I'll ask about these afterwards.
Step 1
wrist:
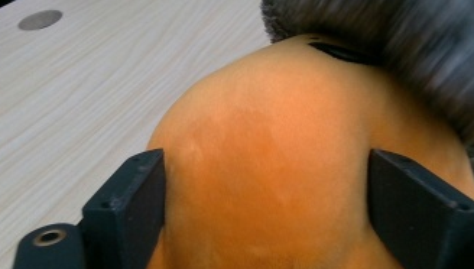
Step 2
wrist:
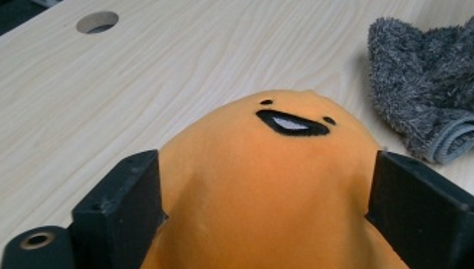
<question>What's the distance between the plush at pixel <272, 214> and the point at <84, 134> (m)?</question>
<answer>roughly 0.227 metres</answer>
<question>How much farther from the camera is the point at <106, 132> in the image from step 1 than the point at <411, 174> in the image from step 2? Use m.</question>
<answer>0.155 metres</answer>
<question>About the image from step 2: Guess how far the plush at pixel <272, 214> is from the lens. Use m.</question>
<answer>roughly 0.083 metres</answer>
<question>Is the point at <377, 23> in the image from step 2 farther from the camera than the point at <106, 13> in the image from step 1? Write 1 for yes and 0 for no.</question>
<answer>0</answer>
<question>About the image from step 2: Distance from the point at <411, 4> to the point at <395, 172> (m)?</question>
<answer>roughly 0.352 metres</answer>
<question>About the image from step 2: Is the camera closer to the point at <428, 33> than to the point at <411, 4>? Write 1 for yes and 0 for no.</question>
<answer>1</answer>
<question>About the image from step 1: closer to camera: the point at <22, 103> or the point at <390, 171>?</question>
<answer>the point at <390, 171></answer>
